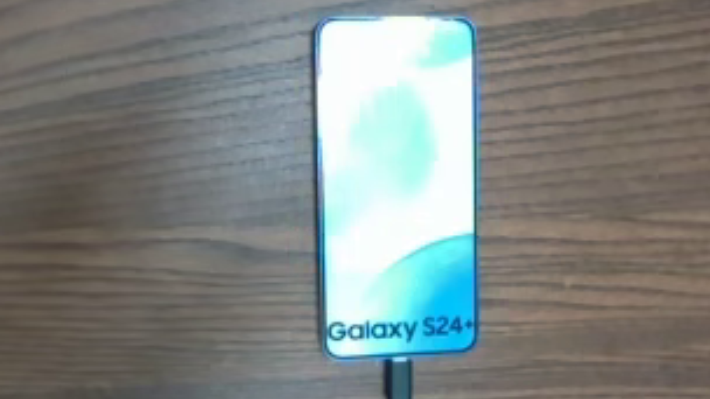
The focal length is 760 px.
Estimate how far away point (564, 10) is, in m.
0.366
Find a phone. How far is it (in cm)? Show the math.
Location: (395, 64)
Opposite edges: (397, 17), (397, 355)
Size in the image = 355 - 17 = 338 px
True size: about 15.6 cm
Depth = focal length * true size / size in the image = 760 * 15.6 / 338 = 35.1 cm
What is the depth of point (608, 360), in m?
0.381
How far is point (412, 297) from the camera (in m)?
0.355
